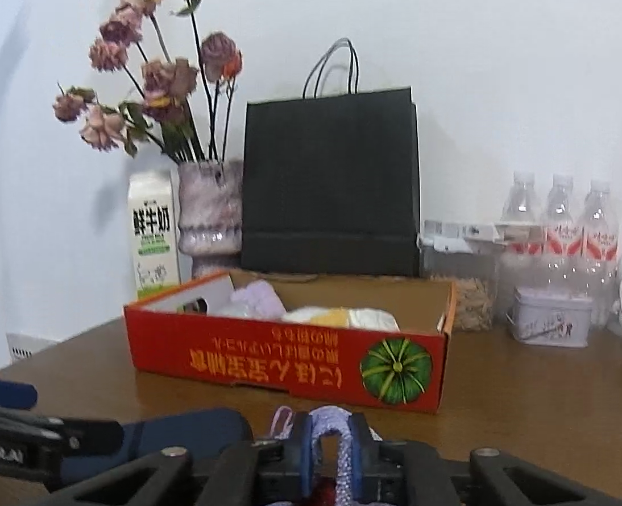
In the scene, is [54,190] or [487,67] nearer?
[487,67]

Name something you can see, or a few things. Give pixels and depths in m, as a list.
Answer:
- pouch (337,424): 0.121 m
- box (283,362): 0.359 m
- tin (550,316): 0.468 m
- bag (328,180): 0.579 m

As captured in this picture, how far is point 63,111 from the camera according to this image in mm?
635

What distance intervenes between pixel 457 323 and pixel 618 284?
0.268m

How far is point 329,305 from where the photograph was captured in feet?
1.897

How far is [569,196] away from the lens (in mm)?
554

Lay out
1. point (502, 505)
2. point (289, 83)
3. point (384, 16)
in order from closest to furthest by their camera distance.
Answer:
point (502, 505), point (384, 16), point (289, 83)

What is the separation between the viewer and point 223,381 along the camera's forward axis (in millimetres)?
386

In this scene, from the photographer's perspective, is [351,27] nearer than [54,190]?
Yes

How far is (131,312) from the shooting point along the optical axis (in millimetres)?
414

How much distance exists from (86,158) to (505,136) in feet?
2.849

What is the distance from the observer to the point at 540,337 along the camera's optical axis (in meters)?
0.473

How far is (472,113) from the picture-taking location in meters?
0.602

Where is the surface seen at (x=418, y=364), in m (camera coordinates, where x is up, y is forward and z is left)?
(-0.086, 0.317, -0.085)

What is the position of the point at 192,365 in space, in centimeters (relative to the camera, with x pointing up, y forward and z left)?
(-10.8, 39.6, 11.8)

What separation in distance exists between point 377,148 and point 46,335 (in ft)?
3.368

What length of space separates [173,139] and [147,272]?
0.715ft

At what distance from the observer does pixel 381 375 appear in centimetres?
32.9
